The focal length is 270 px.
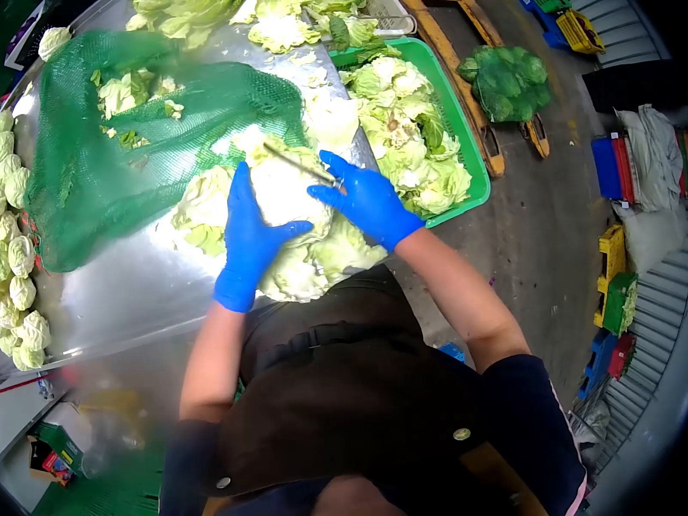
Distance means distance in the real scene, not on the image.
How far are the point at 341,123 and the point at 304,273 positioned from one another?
28.6cm

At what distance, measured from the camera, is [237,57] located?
405 mm

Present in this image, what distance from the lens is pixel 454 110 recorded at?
714 millimetres

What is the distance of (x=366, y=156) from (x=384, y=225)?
21.5 cm

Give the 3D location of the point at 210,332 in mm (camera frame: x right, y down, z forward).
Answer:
(-161, 93, 287)

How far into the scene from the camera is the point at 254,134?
38.0 centimetres

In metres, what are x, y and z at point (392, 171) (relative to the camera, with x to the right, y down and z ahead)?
(0.129, -0.220, 0.648)

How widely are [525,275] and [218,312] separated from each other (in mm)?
1887

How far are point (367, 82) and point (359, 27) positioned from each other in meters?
0.198

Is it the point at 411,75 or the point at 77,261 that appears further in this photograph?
the point at 411,75

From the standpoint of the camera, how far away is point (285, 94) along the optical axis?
384mm

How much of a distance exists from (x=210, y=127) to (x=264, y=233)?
0.284 m

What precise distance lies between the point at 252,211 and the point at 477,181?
2.392 feet

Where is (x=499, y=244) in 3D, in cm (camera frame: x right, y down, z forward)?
(93.7, -7.6, 139.8)

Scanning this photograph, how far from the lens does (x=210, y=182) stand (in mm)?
371

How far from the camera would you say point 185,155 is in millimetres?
429

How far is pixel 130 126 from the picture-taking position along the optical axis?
377mm

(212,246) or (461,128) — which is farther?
(461,128)

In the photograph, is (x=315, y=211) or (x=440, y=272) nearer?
(x=440, y=272)

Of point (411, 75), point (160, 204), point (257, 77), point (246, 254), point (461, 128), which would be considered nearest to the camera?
point (246, 254)

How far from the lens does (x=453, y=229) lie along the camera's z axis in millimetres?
1420

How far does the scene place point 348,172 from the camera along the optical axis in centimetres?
34.0

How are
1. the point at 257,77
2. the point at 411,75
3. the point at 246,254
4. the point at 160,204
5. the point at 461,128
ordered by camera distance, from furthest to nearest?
the point at 461,128 > the point at 411,75 > the point at 160,204 > the point at 257,77 > the point at 246,254
